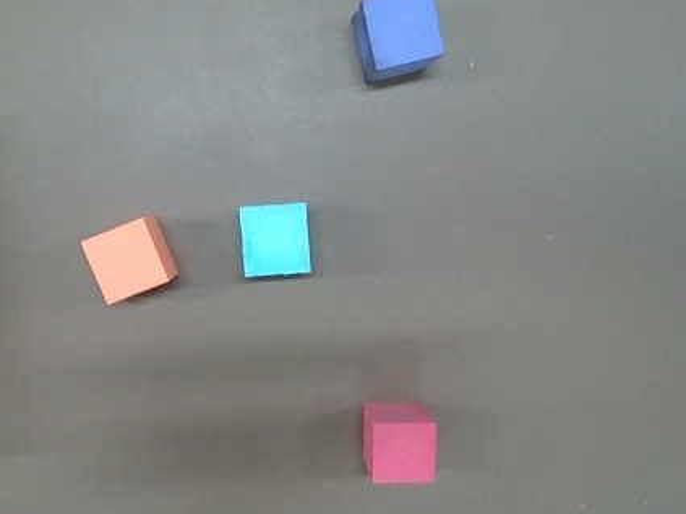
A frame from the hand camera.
After rotating the image a quarter turn to the right, would the blue block at <274, 231> sit below or above the orange cube at <130, 257>?
below

Would a hand coming straight in from the right edge of the frame pass the orange cube at <130, 257>'s horizontal position before reaching the blue block at <274, 231>'s?
no

